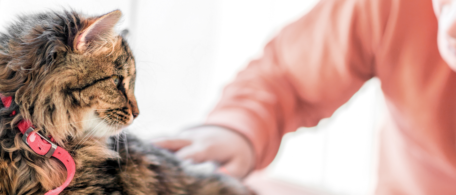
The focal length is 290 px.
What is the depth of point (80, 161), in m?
0.235
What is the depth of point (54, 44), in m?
0.213
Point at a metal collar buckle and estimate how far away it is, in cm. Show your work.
Location: (52, 144)
Edges: (25, 132), (54, 151)
Apparent size = √((54 - 25)² + (151 - 132)²) = 35 px
Physical size ≈ 2.6 cm
Distance = focal length × physical size / apparent size = 290 × 2.6 / 35 = 21.5 cm
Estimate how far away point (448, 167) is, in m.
0.234
